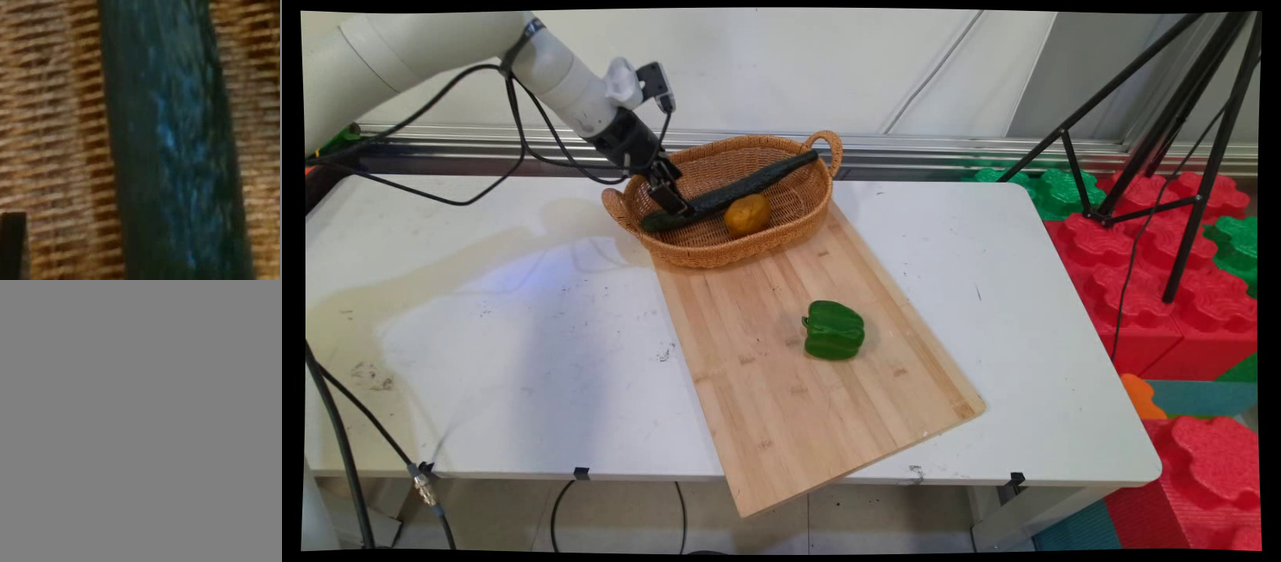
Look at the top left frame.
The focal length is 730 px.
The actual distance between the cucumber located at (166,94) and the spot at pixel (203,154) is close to 2 centimeters.
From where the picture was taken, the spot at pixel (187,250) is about 21 centimeters away.
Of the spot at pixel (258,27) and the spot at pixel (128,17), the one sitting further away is the spot at pixel (258,27).
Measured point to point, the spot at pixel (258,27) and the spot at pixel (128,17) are 6 centimeters apart.
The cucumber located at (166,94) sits 21 centimeters from the camera.
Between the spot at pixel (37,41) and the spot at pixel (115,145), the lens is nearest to the spot at pixel (115,145).
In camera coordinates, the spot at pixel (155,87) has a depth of 21 centimeters.
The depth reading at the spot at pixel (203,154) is 21 centimeters.
